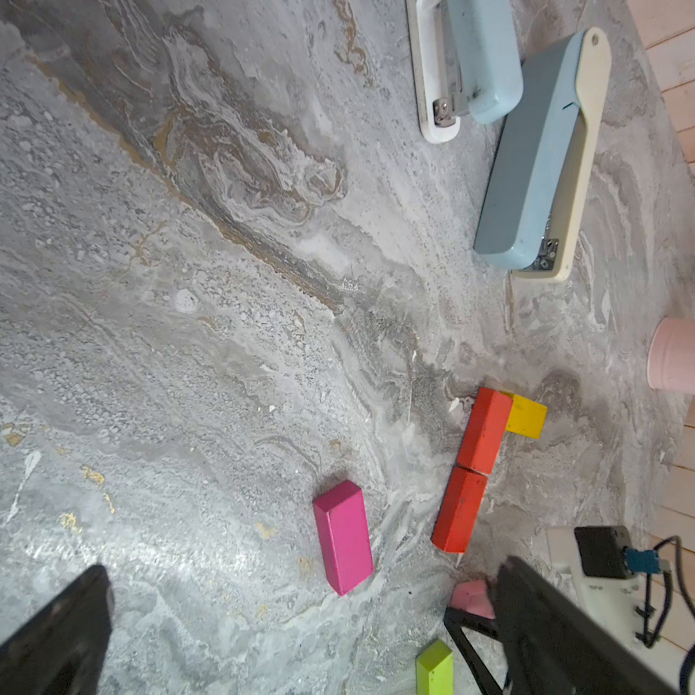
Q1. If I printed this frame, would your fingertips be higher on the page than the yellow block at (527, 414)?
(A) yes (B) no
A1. B

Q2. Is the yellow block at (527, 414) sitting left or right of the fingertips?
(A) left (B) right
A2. B

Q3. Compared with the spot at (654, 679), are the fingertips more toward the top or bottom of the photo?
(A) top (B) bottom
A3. A

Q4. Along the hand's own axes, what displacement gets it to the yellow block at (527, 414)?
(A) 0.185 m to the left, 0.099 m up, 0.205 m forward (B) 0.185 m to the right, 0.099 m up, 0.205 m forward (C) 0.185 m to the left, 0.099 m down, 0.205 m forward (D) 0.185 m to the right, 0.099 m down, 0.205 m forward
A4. D

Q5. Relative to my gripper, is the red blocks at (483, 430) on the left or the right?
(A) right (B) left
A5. A

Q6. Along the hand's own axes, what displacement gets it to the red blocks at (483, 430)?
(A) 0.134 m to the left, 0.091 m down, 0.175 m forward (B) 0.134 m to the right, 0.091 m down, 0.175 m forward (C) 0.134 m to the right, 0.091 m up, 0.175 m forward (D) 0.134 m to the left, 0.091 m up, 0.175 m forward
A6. B

